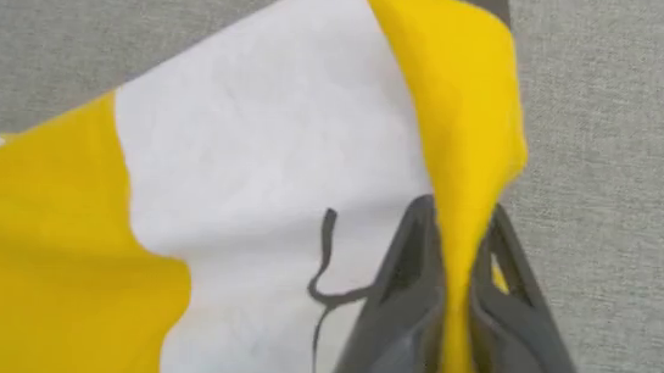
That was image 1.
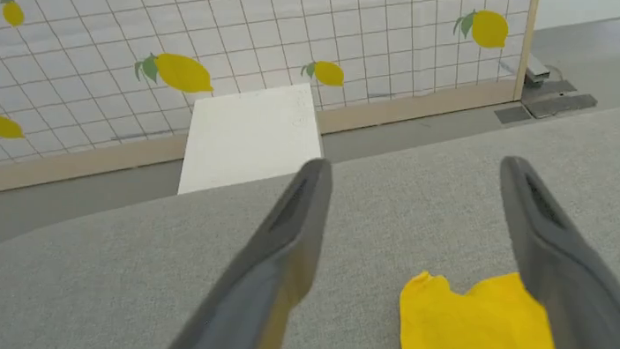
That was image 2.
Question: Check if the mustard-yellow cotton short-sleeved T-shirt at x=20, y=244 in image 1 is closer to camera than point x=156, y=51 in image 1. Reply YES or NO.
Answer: YES

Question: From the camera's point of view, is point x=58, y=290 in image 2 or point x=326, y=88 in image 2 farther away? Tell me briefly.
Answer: point x=326, y=88 in image 2

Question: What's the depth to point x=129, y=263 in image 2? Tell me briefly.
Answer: Somewhere near 13.6 inches.

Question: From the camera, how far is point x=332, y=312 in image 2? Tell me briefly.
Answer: It's about 10.9 inches away.

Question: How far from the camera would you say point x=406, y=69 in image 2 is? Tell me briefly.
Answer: It's about 33.6 inches away.

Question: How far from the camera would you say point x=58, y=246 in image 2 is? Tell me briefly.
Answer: Looks like 15.0 inches.

